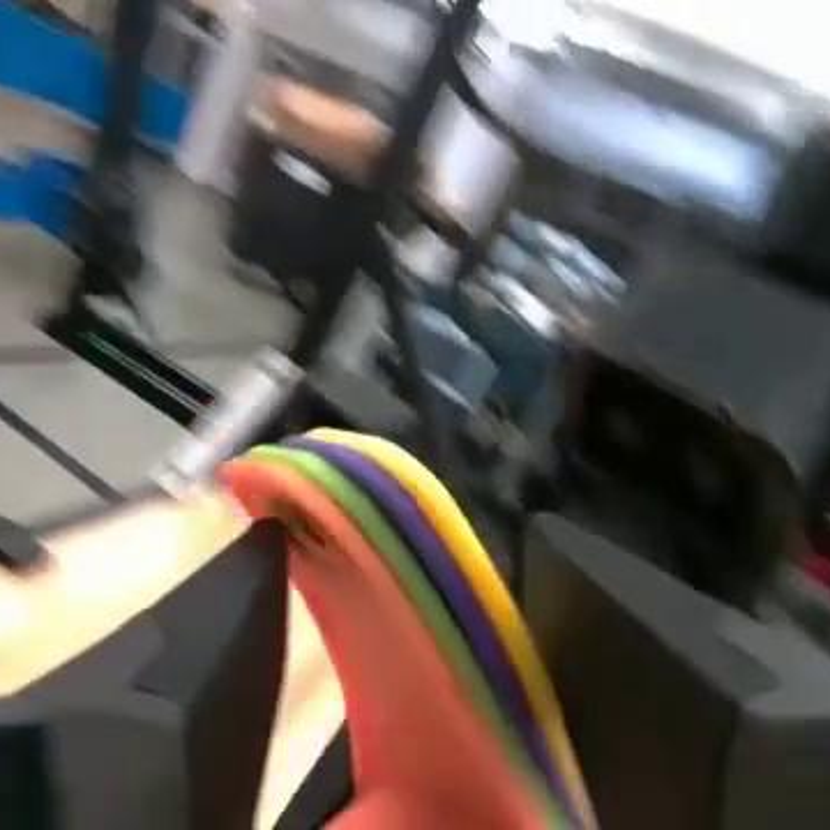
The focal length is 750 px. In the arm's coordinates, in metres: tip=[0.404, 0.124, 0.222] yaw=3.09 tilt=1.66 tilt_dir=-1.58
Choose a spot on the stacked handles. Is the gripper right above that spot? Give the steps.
Stacked handles: pixel (400, 579)
Going straight down, the gripper lands: below the image
Gap right in the image ≈ -0.002 m
Gap up in the image ≈ -0.015 m (measured parallel to the ground, though from here the point appears above the landing spot)
Image right, in the arm's axes = (cos(yaw), sin(yaw)) = (cos(3.09), sin(3.09)) = (-0.999, 0.052)
Image up, in the arm's axes = (-sin(yaw), cos(yaw)) = (-0.052, -0.999)
Move = gap right × image right + gap up × image up = -0.002 × (-0.999, 0.052) + (-0.015) × (-0.052, -0.999) = (0.003, 0.015) m
New position = tip + move = (0.404, 0.124) + (0.003, 0.015) = (0.407, 0.139) m
Distance to move = √(0.003² + 0.015²) = 0.015 m
Lined up (within 0.02 m)? 0.015 < 0.02, so yes
